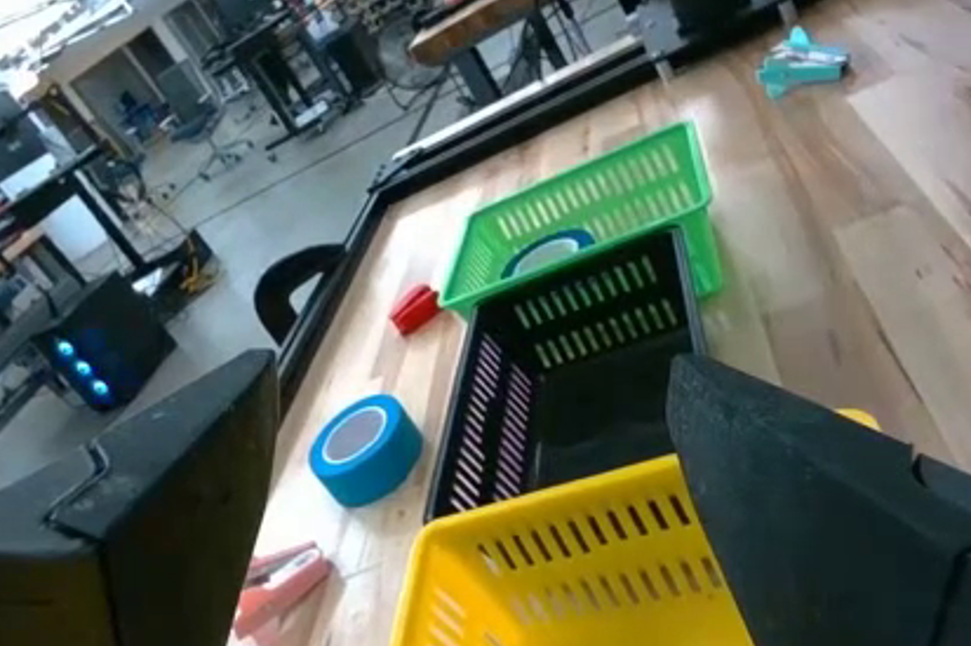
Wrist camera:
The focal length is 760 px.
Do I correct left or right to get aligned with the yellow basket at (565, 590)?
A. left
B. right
B
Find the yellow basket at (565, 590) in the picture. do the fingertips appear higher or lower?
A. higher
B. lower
A
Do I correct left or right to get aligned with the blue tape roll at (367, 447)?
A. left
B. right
A
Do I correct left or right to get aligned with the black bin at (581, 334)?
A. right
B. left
A
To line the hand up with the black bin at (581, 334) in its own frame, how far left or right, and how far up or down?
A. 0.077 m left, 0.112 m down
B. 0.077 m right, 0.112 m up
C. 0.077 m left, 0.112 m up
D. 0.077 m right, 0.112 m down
D
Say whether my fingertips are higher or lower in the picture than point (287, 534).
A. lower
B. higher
B
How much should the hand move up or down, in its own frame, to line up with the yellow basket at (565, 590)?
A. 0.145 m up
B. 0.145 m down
B
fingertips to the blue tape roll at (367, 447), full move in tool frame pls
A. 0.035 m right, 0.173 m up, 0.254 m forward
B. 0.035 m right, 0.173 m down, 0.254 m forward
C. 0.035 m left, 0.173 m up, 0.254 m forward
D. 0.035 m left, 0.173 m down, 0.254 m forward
D
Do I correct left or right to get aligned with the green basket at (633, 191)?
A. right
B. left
A
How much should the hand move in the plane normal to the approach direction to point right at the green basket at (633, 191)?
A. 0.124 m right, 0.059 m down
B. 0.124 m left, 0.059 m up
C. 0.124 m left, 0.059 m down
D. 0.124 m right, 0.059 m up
A
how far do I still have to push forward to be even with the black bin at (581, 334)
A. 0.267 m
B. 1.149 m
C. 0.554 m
A
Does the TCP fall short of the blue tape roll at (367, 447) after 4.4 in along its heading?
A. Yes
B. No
A
